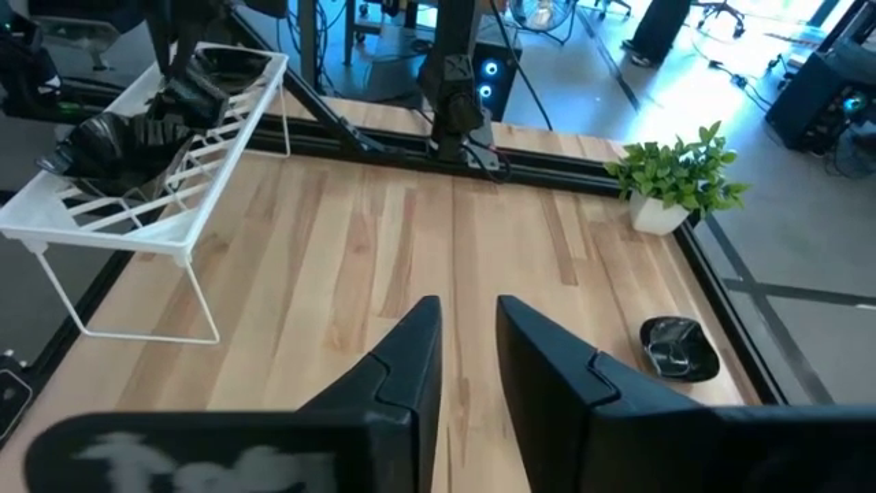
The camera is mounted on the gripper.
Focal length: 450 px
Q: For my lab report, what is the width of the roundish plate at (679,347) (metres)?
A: About 0.083m, judging by the image.
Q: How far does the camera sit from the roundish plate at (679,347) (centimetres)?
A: The depth is 51.5cm.
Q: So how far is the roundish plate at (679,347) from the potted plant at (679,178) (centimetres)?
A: About 22.3cm.
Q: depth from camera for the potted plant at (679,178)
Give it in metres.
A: About 0.588m from the camera.
